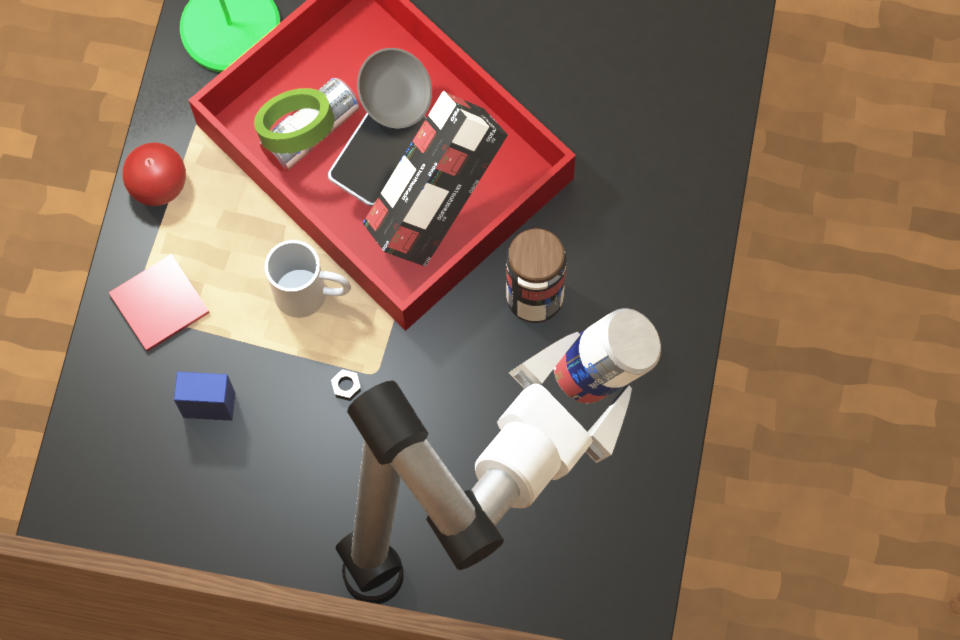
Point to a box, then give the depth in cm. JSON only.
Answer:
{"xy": [434, 179], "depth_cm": 243.8}

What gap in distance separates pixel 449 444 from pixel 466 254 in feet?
0.78

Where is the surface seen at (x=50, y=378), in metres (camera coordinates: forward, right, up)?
(3.455, -0.743, -0.101)

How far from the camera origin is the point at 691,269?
2.55 m

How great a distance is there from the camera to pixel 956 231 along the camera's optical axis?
3.52 m

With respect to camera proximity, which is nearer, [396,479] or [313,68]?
[396,479]

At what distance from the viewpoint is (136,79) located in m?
3.65

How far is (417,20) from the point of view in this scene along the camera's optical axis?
8.529 feet

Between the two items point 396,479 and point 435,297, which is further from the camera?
point 435,297

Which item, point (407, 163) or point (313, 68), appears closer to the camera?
point (407, 163)

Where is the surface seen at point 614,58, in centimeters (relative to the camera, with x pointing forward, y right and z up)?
(265.0, 17.8, 34.7)

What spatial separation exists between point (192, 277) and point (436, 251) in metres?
0.31

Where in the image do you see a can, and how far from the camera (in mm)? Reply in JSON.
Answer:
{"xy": [608, 356], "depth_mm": 2103}

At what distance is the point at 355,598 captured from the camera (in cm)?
240.5

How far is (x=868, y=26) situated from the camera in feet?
12.02

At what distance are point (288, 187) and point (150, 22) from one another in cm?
121.1

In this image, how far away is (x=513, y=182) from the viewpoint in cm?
258.9

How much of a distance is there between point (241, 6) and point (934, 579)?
1517mm

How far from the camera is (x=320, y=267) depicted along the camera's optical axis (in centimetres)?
247.4
